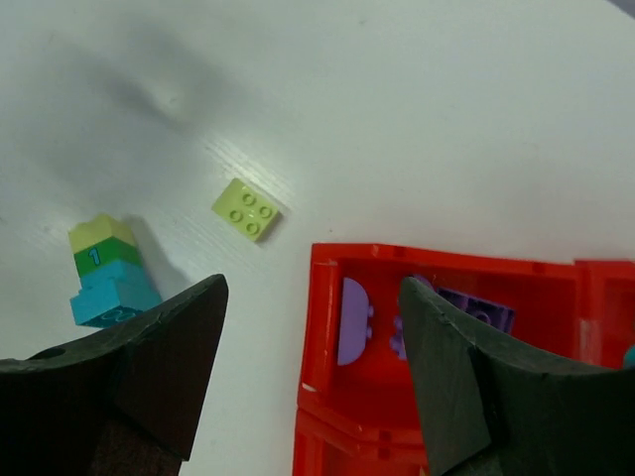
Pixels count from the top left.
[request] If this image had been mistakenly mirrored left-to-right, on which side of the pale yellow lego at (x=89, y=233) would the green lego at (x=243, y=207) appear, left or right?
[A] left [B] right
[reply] [A] left
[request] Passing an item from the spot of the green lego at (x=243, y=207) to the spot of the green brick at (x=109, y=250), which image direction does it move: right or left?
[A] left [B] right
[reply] [A] left
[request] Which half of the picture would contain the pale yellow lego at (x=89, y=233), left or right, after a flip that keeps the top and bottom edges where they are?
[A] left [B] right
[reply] [B] right
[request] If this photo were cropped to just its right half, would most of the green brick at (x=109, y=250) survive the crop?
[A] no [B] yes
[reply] [A] no
